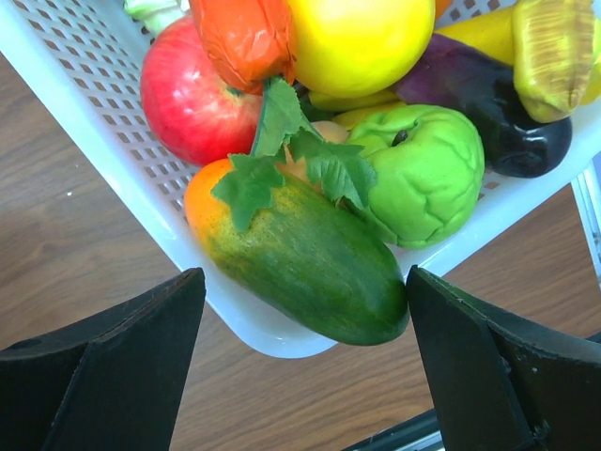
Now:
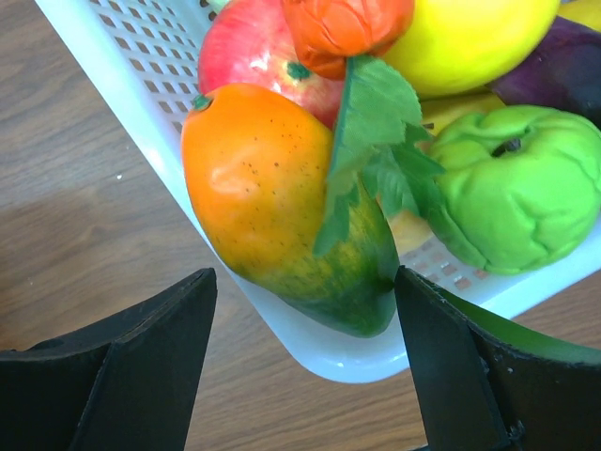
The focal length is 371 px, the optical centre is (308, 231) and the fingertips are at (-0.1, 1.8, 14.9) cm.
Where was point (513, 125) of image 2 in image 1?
[405, 120]
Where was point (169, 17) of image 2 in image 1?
[112, 43]
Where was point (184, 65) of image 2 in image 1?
[127, 85]
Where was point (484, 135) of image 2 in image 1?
[383, 130]
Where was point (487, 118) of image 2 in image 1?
[387, 116]
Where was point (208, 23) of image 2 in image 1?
[148, 48]
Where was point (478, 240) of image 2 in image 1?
[384, 216]
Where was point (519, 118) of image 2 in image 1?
[410, 114]
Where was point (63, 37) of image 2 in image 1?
[11, 61]
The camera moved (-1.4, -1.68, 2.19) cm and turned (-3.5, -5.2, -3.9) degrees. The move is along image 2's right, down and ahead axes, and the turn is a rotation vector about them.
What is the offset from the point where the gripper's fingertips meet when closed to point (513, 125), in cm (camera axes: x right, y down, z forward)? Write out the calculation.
In image 1: (405, 120)
Lens distortion: small
Corrected for the turn = (405, 120) rotated by (3.5, 5.2, 3.9) degrees = (453, 100)
Parallax in x = 453 - 513 = -60 px
Pixels from centre = 453 - 308 = 145 px
Depth = (focal length * move right - pixels from centre * move ahead) / parallax = (371 * (-1.4) - 145 * 2.19) / (-60) = (-519.4 - 317.55) / (-60) = -836.95 / (-60) = 13.9 cm
Right of the camera = (x - centre x) * depth / focal length = (513 - 308) * 13.9 / 371 = 7.7 cm
Down from the camera = (y - centre y) * depth / focal length = (125 - 231) * 13.9 / 371 = -4.0 cm
From the fingertips = (right, down, depth) - fingertips = (7.7, -4.0, 13.9) - (-0.1, 1.8, 14.9) = (7.8, -5.8, -1.0) cm
If I closed now, would that point be between the fingertips? no
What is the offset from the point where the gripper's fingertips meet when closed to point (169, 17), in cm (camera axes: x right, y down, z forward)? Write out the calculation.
In image 1: (112, 43)
Lens distortion: small
Corrected for the turn = (112, 43) rotated by (3.5, 5.2, 3.9) degrees = (161, 10)
Parallax in x = 161 - 169 = -8 px, too small to triangulate
Estimated depth ≈ 20.6 cm
Right of the camera ≈ -7.8 cm
Down from the camera ≈ -12.1 cm
From the fingertips = (right, down, depth) - fingertips = (-7.8, -12.1, 20.6) - (-0.1, 1.8, 14.9) = (-7.7, -13.9, 5.7) cm
If I closed now, would that point be between the fingertips? no
